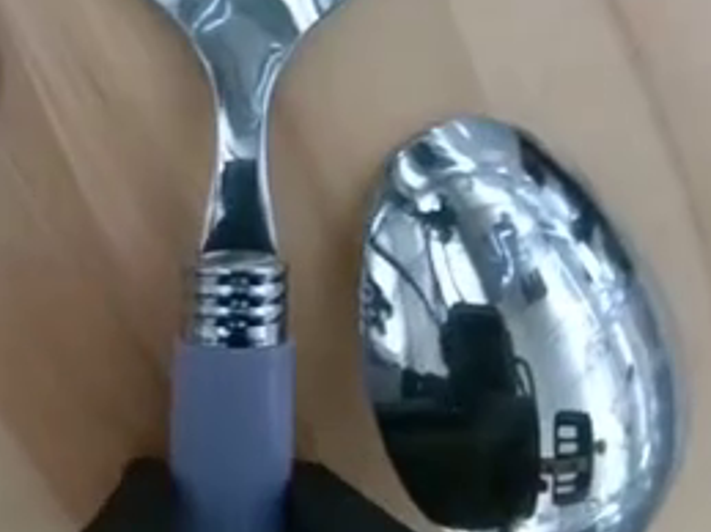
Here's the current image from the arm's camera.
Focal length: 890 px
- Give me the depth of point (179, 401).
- 3 inches
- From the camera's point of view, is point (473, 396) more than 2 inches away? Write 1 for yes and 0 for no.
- 1
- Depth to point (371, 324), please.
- 4 inches
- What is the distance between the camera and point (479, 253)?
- 4 inches
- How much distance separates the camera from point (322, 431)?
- 4 inches
